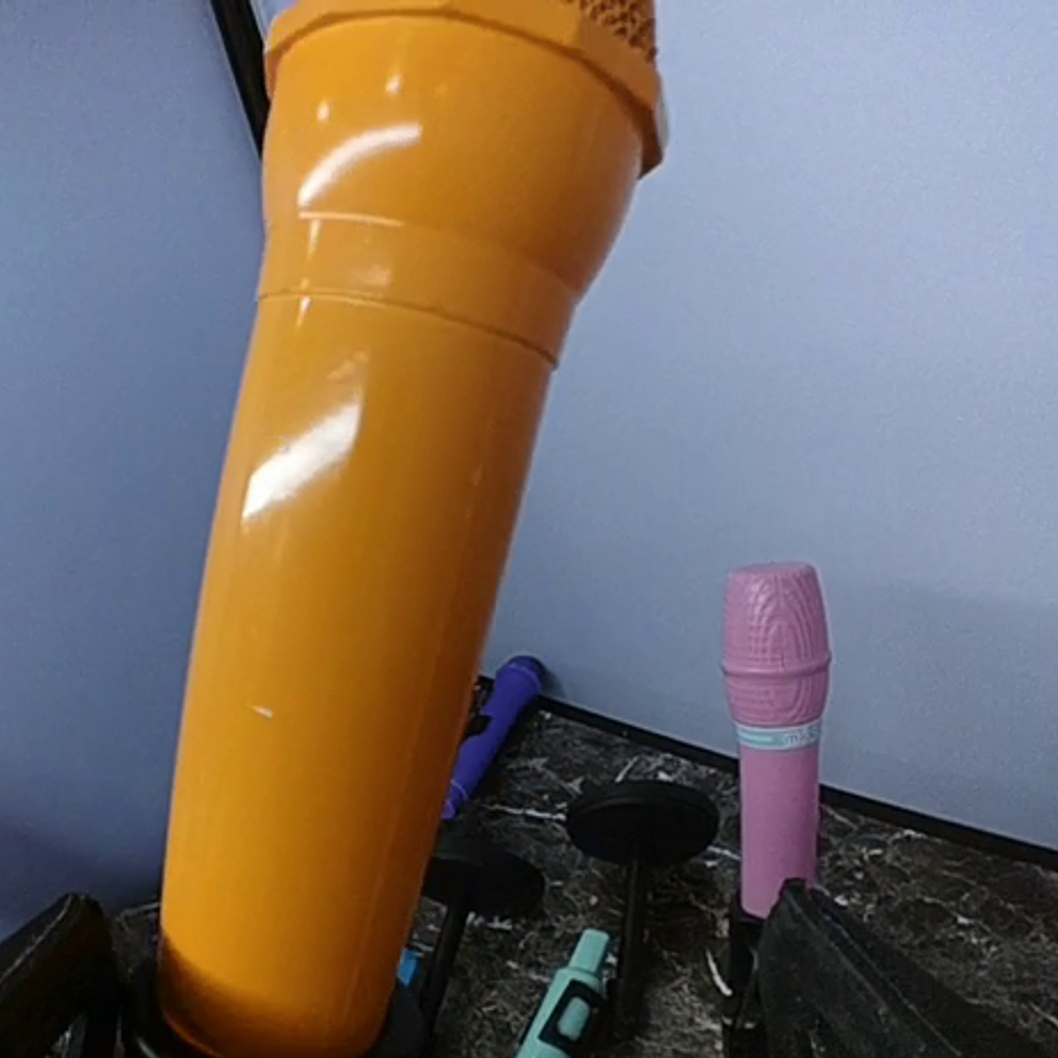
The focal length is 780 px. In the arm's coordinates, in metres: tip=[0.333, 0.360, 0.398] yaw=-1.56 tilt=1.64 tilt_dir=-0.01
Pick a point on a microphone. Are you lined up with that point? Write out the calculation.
Microphone: at (775, 638)
Where the gripper would land if lowered vertically: (441, 947)
Offset right in the image ≈ 0.108 m
Offset up in the image ≈ 0.174 m
Image right, in the arm's axes = (cos(yaw), sin(yaw)) = (cos(-1.56), sin(-1.56)) = (0.011, -1.000)
Image up, in the arm's axes = (-sin(yaw), cos(yaw)) = (1.000, 0.011)
Move = offset right × image right + offset up × image up = 0.108 × (0.011, -1.000) + 0.174 × (1.000, 0.011) = (0.175, -0.106) m
Target = tip + move = (0.333, 0.360) + (0.175, -0.106) = (0.508, 0.254) m
Length of the move = √(0.175² + (-0.106)²) = 0.205 m
Lined up (within 0.02 m)? 0.205 ≥ 0.02, so no
